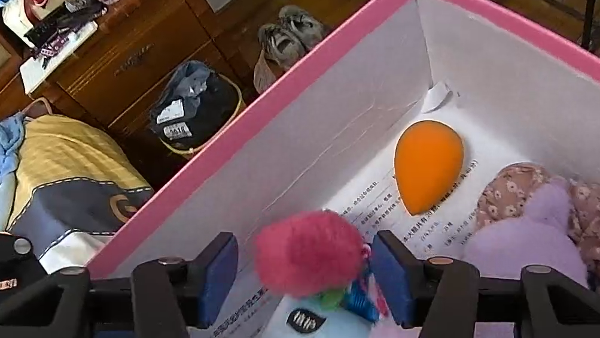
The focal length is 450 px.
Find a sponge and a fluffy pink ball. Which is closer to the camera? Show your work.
Sponge: at (430, 152), depth ≈ 23.8 cm
Fluffy pink ball: at (310, 252), depth ≈ 20.5 cm
Comparison: 20.5 < 23.8
Answer: fluffy pink ball
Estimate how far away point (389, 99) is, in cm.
25.8
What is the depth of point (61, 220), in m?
0.700
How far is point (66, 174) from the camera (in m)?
0.792
